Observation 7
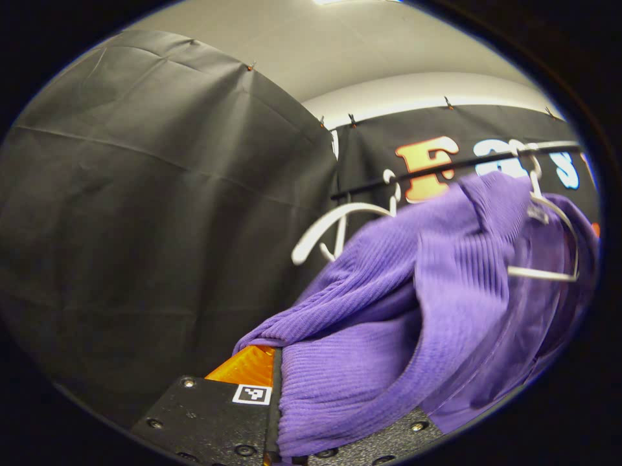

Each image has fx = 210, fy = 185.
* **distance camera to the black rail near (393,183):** 29.9 cm.
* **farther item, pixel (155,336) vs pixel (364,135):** Pixel (364,135).
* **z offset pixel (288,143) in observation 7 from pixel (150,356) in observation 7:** 36.4 cm.
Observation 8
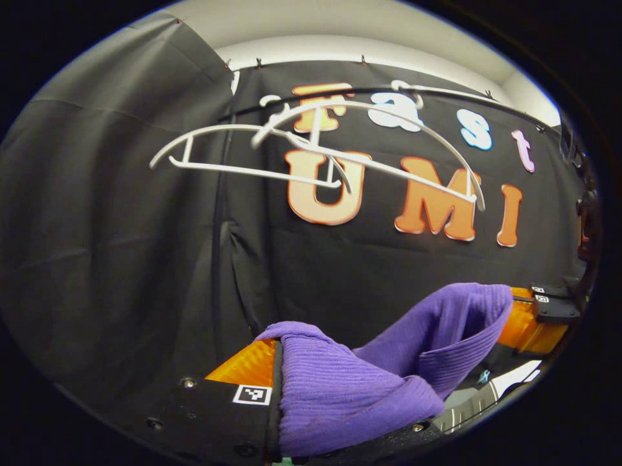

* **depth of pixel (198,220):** 62.8 cm.
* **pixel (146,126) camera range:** 33.0 cm.
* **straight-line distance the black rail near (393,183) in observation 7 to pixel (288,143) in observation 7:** 45.2 cm.
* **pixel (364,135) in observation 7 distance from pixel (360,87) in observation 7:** 91.2 cm.
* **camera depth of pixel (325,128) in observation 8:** 70.2 cm.
